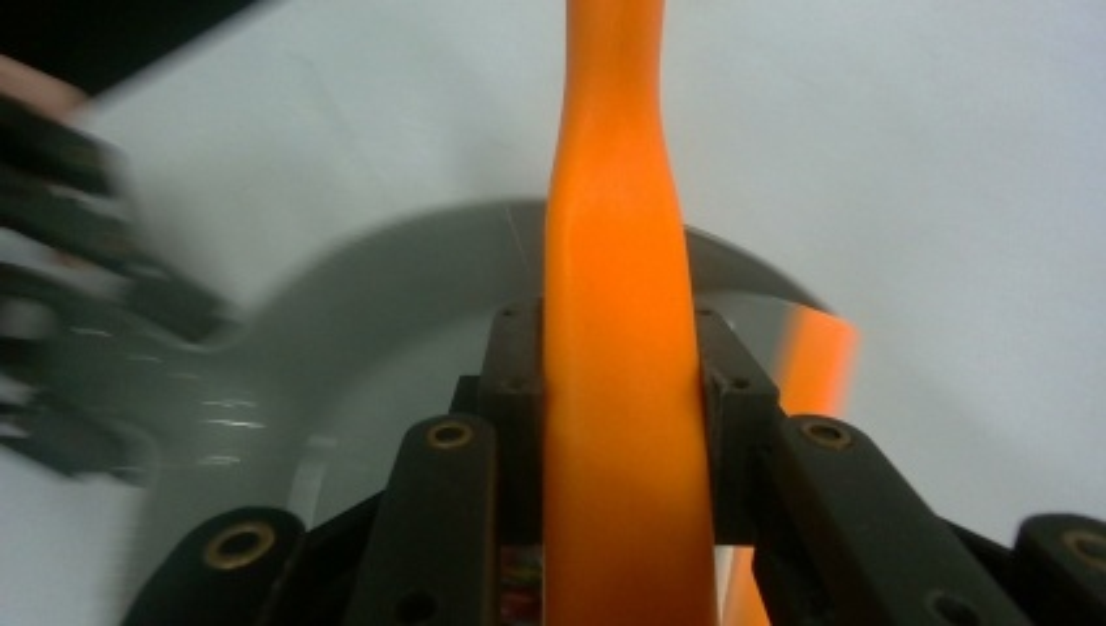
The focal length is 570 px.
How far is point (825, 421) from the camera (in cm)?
7.3
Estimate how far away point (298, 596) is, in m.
0.056
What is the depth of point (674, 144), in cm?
19.1
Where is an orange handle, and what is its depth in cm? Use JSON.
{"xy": [627, 494], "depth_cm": 7.5}
